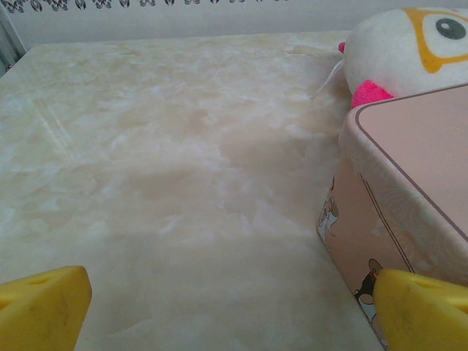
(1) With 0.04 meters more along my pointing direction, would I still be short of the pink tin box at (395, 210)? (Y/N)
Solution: N.
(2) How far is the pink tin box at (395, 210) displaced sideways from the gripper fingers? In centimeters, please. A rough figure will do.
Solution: 6 centimeters right.
